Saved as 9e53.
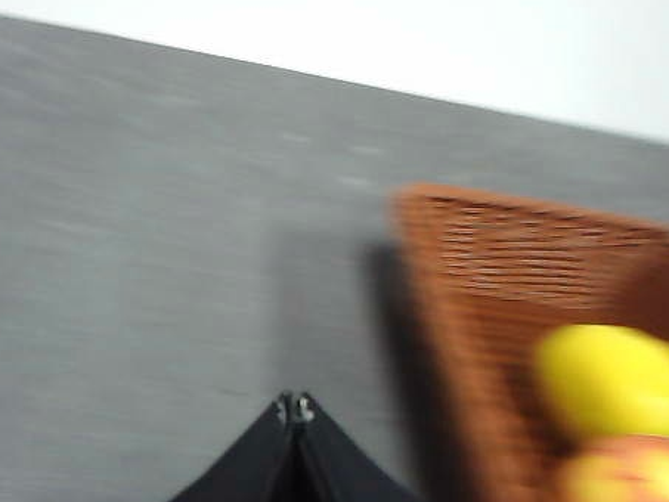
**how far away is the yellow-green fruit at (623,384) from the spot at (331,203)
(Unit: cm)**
Measured in 3D, the distance from the spot at (331,203) to the yellow-green fruit at (623,384) is 25.3 cm.

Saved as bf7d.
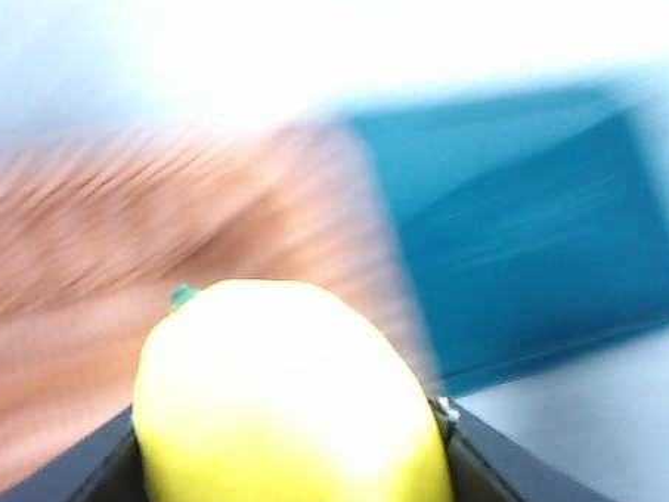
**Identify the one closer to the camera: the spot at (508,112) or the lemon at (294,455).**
When the spot at (508,112) and the lemon at (294,455) are compared by distance to the camera, the closer is the lemon at (294,455).

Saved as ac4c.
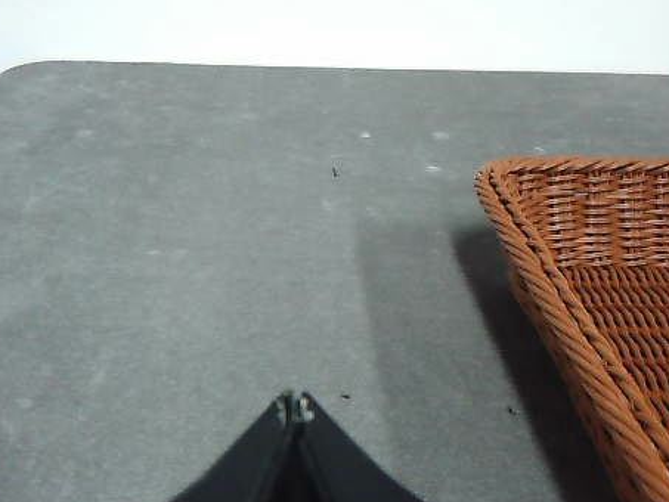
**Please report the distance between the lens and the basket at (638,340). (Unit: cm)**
From the viewpoint of this photo, the basket at (638,340) is 33.6 cm away.

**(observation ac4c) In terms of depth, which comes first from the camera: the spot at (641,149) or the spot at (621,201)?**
Looking at the spot at (641,149) and the spot at (621,201), what sits nearer the lens is the spot at (621,201).

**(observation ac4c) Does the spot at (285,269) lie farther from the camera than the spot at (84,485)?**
yes

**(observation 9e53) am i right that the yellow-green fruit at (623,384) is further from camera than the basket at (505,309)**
no

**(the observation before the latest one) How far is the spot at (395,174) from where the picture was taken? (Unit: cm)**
The image puts the spot at (395,174) at a depth of 35.5 cm.

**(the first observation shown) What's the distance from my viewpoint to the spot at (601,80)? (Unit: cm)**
The spot at (601,80) has a depth from the camera of 77.5 cm.

